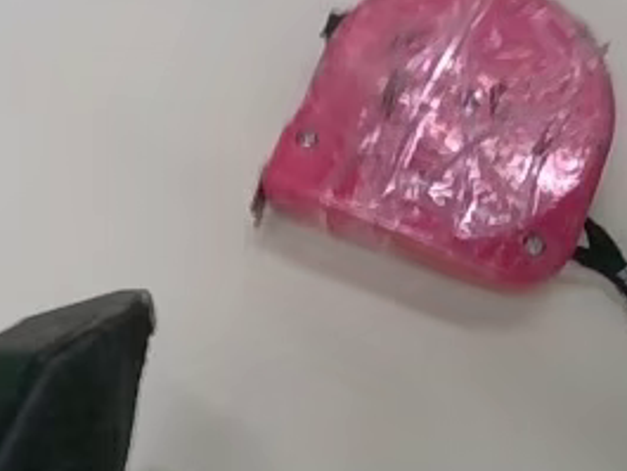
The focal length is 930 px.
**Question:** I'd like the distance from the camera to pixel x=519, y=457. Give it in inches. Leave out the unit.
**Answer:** 6.6

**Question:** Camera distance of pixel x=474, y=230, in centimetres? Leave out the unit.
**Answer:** 16.0

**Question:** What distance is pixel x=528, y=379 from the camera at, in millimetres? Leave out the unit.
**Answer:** 170

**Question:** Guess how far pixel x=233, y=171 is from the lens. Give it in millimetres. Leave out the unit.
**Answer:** 183

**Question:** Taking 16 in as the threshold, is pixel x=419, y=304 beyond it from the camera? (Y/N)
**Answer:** N.

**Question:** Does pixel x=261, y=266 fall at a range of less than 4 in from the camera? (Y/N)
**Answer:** N.

